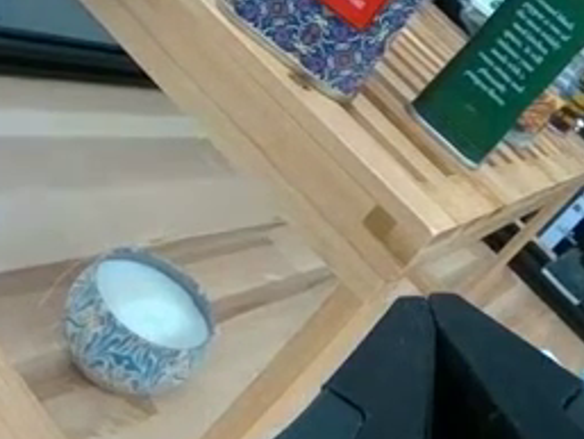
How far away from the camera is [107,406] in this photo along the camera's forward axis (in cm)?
30.4

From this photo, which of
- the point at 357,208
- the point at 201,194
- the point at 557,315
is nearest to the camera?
the point at 357,208

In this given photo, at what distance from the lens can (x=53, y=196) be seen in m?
0.39

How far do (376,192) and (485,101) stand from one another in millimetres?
73

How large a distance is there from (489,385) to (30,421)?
24.1 cm

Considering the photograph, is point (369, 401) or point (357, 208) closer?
point (369, 401)

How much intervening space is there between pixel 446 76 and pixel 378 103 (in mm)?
26

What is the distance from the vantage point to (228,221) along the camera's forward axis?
0.47 metres

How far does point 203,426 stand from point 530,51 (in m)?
0.21

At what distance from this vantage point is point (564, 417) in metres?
0.07

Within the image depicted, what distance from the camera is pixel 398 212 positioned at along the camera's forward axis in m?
0.18

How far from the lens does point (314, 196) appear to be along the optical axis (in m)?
0.19

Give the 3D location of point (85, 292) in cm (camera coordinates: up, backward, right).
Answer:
(-3.0, -31.1, -8.5)

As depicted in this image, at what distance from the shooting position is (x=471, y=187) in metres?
0.22

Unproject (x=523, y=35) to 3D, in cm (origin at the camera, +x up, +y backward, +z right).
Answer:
(5.7, -22.2, 7.2)

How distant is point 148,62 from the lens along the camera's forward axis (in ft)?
0.68

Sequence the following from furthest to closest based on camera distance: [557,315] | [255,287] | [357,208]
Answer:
[557,315], [255,287], [357,208]

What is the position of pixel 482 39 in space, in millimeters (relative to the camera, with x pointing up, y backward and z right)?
(56, -227, 60)

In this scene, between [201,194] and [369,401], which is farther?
[201,194]

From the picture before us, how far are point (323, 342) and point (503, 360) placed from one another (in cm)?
11.5

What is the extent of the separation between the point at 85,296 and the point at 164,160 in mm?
185

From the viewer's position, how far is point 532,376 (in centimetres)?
7.5

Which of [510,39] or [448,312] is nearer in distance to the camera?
[448,312]
